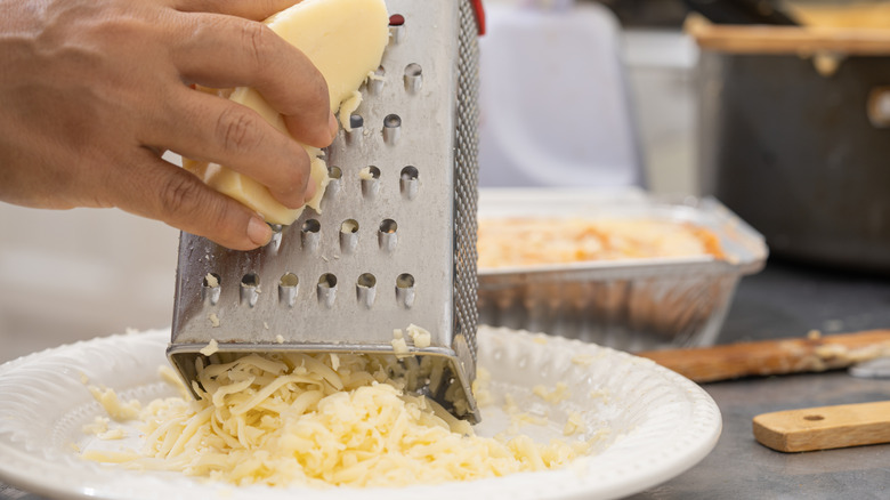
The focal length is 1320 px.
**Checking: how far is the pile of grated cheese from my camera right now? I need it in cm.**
About 43.7 cm

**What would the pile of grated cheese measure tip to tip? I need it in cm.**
About 17.0 cm

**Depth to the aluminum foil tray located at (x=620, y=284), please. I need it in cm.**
About 66.3 cm

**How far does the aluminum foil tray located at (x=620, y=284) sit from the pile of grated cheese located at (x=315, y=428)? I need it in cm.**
About 26.4 cm

